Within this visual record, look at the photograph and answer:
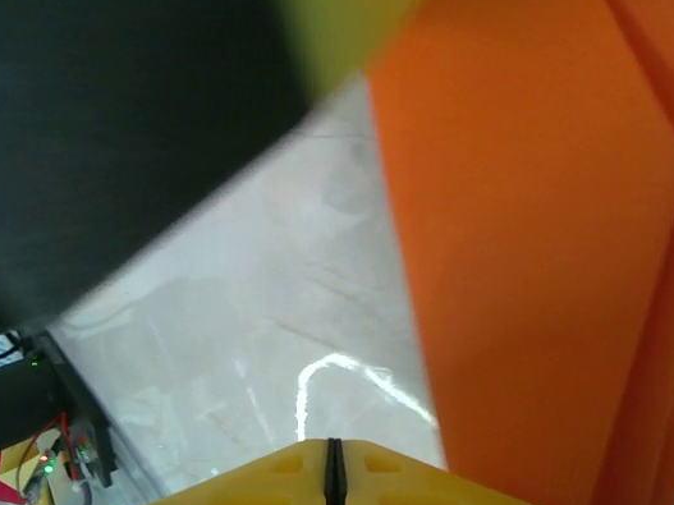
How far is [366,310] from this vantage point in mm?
107

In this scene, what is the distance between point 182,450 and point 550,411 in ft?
0.64

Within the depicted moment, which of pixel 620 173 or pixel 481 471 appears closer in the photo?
pixel 620 173

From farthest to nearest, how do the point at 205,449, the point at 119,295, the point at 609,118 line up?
the point at 119,295 > the point at 205,449 > the point at 609,118

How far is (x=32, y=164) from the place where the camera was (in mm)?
38

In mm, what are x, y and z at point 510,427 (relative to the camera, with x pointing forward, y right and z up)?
(85, 30, -30)

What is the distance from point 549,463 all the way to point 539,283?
31mm

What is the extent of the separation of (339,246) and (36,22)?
79mm

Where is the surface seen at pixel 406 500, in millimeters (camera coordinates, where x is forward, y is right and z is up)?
(68, 10, -35)

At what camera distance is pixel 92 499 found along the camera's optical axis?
433mm

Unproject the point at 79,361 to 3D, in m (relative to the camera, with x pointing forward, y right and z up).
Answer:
(0.346, -0.182, -0.077)

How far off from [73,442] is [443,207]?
0.42 meters

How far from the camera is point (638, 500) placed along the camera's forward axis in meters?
0.07

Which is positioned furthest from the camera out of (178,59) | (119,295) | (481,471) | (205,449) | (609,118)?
(119,295)

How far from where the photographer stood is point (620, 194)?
0.211 feet

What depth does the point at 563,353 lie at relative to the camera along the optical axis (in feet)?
0.24

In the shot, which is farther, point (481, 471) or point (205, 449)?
point (205, 449)

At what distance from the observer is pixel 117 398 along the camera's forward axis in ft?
0.96

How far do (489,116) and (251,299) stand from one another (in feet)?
0.29

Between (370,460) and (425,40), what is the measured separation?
0.07 meters

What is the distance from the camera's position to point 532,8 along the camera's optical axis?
6.7 cm

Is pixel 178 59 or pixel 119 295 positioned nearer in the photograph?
pixel 178 59

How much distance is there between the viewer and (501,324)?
8.1cm
